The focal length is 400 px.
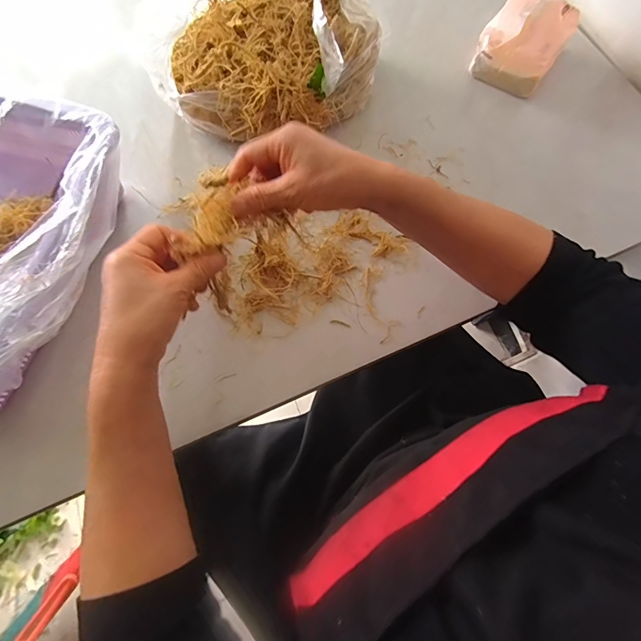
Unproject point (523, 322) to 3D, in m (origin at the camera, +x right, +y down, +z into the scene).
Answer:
(0.201, 0.001, 0.388)

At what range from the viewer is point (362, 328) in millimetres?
424

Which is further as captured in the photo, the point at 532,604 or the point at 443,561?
the point at 443,561

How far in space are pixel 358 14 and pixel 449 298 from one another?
13.10 inches

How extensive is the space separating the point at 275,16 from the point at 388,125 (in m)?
0.187

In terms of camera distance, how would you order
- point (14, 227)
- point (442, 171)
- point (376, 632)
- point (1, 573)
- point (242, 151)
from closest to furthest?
1. point (376, 632)
2. point (242, 151)
3. point (14, 227)
4. point (442, 171)
5. point (1, 573)

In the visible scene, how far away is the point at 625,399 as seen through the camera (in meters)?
0.247

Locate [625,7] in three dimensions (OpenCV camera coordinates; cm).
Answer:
(39.4, -40.4, 46.3)

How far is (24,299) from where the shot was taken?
0.330 meters

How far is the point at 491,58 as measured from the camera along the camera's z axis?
477mm

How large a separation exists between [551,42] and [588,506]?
1.723 feet

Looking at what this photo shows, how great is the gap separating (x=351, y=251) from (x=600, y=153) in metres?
0.343

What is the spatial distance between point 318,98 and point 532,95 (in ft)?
0.948

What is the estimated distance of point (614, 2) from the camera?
473 mm

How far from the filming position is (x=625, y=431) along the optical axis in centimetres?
22.8

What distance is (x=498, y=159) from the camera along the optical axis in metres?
0.481

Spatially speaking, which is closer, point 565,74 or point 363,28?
point 363,28

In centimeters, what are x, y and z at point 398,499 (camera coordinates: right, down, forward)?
(5.6, 12.6, 29.6)

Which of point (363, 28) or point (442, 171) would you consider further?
point (442, 171)

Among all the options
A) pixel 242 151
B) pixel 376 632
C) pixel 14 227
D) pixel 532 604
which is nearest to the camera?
pixel 532 604

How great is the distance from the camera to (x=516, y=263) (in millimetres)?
334

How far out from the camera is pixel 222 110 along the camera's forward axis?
431mm

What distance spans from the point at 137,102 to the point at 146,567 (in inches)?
21.56
